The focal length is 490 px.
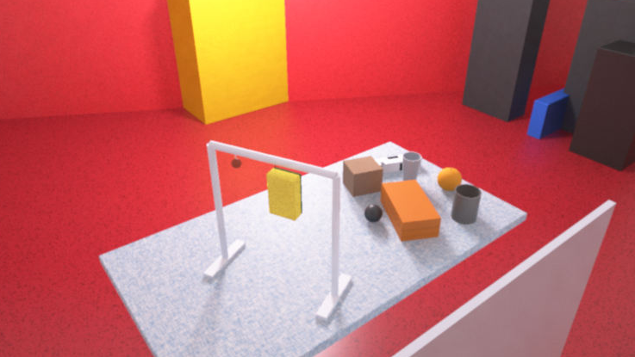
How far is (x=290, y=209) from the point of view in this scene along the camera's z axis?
44.45 inches

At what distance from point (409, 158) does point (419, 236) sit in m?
0.354

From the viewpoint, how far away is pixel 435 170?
1793 mm

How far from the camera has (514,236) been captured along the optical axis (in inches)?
98.63

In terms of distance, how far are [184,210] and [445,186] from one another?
63.00 inches

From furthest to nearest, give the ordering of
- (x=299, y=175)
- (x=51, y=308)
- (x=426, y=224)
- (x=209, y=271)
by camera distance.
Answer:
(x=51, y=308) → (x=426, y=224) → (x=209, y=271) → (x=299, y=175)

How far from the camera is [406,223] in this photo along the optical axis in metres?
1.414

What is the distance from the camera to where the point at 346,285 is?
128.4cm

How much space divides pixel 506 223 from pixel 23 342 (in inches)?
73.66

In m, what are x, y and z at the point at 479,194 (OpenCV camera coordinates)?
(0.502, 0.051, 1.505)

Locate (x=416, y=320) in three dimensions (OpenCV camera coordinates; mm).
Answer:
(413, 591, 2047)

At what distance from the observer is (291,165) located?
1.100 metres

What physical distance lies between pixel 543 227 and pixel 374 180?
139.1 cm

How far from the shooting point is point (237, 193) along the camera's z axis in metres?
2.865

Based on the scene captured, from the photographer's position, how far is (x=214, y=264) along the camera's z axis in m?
1.355

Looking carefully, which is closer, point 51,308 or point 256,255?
point 256,255

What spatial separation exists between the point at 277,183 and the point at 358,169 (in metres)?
0.570

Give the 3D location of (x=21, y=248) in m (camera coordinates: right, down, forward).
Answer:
(-1.454, 0.343, 2.469)

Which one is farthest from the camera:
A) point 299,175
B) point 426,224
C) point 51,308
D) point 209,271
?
point 51,308

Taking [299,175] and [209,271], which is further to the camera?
[209,271]

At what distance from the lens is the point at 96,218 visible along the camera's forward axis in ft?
8.759

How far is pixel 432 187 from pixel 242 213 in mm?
653
